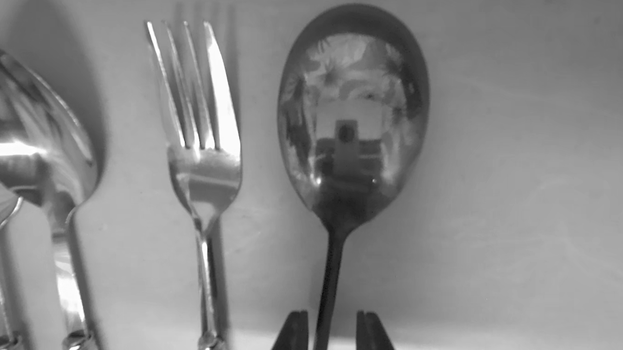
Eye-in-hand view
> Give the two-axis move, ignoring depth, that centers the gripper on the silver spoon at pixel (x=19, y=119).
For a straight-on approach to the silver spoon at pixel (x=19, y=119), shift the end effector 0.084 meters to the left and 0.058 meters up.
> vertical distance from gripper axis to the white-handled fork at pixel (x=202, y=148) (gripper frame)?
In the wrist camera image, the vertical offset of the white-handled fork at pixel (x=202, y=148) from the gripper's pointing line is 0.045 meters up.
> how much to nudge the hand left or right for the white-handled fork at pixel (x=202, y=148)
With respect to the gripper tips, the lateral displacement of the white-handled fork at pixel (x=202, y=148) is 0.041 meters to the left.
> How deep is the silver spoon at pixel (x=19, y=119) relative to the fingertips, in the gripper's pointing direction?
Depth-wise, along the approach, the silver spoon at pixel (x=19, y=119) lies in front of the fingers by 0.015 meters.
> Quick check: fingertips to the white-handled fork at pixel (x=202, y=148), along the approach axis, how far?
The fingertips would draw level with the white-handled fork at pixel (x=202, y=148) after a forward move of 0.024 meters.
